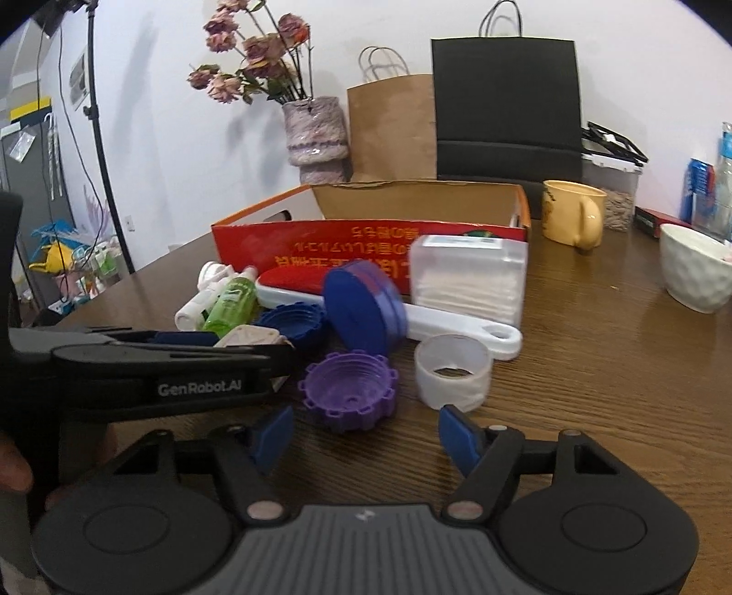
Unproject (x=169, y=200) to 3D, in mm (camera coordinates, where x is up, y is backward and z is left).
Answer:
(518, -1114, 783)

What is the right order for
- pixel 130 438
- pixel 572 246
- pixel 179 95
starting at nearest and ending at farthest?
pixel 130 438
pixel 572 246
pixel 179 95

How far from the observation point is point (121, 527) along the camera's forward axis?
41 mm

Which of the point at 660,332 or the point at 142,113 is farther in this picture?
the point at 142,113

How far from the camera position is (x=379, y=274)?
0.654ft

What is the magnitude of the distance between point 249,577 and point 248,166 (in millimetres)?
1030

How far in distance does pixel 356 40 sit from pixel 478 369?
29.43 inches

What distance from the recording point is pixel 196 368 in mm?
104

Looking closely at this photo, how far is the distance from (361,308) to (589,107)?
617mm

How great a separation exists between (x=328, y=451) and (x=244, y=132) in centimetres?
95.3

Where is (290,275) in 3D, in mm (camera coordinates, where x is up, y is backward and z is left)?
(49, -295, 68)

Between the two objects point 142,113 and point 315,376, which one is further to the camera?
point 142,113

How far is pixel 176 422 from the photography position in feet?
0.638

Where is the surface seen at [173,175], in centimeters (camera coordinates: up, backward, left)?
(58.2, -103.3, 72.9)

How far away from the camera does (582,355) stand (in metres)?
0.208

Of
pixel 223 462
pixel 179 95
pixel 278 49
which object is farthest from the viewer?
pixel 179 95

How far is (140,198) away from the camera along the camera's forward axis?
1.211 meters

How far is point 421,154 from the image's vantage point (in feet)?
1.865

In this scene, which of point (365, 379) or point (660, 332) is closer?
point (365, 379)

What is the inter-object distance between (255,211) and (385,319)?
301 mm

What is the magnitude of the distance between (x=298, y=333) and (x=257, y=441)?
0.482 ft

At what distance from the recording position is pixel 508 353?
20.7 cm

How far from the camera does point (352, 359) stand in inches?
8.03
